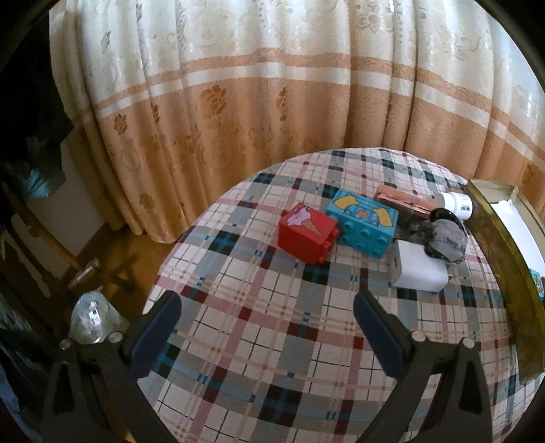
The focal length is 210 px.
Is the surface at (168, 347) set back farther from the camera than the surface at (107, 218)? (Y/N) N.
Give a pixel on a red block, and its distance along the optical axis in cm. (307, 233), 15.4 centimetres
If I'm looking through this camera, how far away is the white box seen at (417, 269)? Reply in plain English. The distance from the camera to the white box seen at (417, 269) is 13.1 centimetres.
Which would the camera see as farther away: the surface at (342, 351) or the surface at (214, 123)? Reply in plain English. Comparing the surface at (342, 351) with the surface at (214, 123), the object at greater depth is the surface at (214, 123).
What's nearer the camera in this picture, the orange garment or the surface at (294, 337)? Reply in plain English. I don't see an orange garment.
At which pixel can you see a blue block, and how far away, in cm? (364, 222), 15.9 centimetres
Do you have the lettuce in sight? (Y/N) N.
